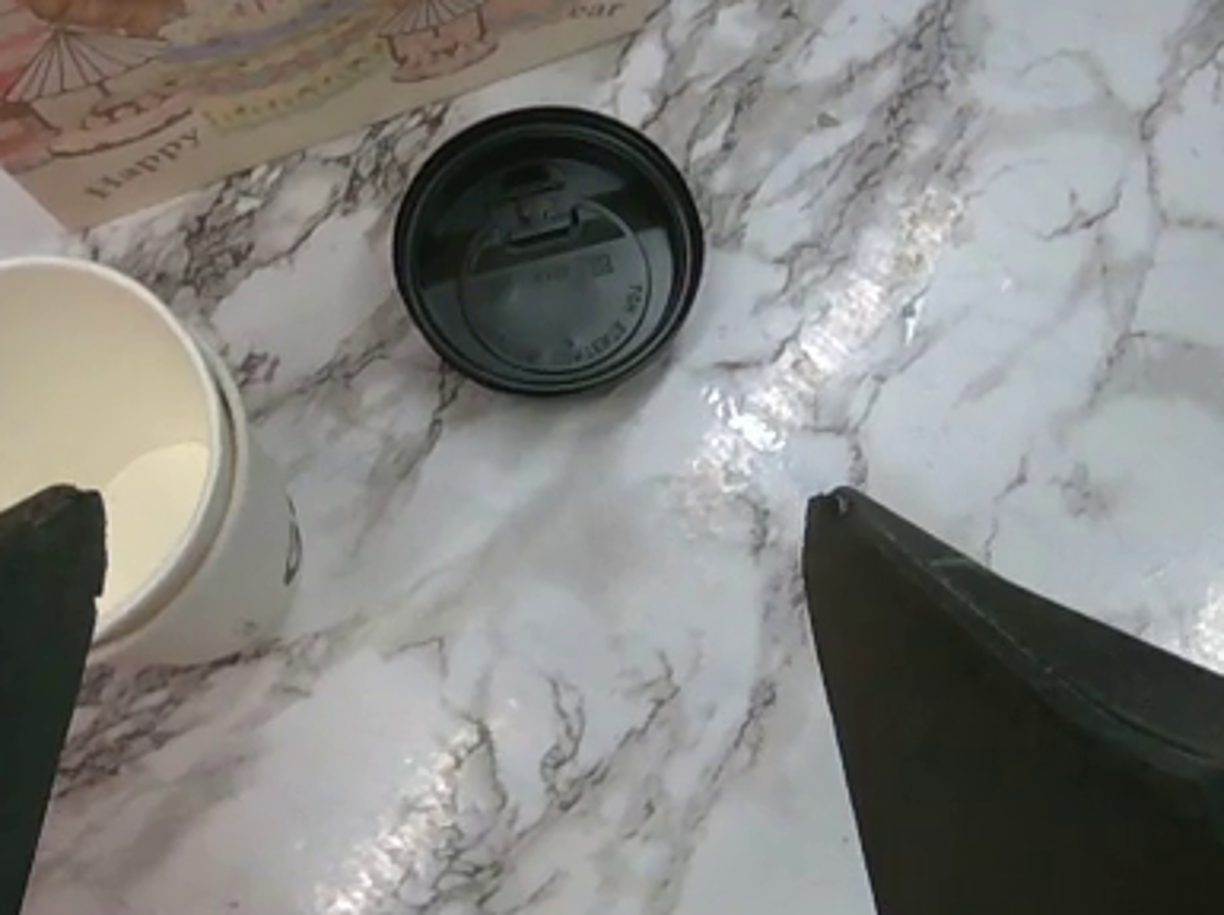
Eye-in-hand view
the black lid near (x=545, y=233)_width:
92 millimetres.
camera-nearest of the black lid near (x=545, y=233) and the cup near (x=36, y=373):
The cup.
